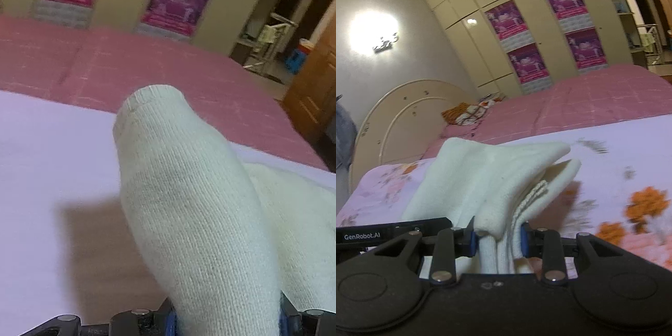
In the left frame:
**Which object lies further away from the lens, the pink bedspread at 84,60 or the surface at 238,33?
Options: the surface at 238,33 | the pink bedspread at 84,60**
the surface at 238,33

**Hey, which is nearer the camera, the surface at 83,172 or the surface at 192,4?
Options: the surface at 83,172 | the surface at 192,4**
the surface at 83,172

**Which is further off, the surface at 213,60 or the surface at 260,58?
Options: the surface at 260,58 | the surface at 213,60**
the surface at 260,58

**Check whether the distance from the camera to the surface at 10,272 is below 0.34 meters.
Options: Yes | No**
Yes

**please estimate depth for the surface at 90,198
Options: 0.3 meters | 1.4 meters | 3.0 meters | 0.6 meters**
0.3 meters

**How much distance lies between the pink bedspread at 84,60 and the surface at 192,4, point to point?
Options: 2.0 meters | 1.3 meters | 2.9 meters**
1.3 meters

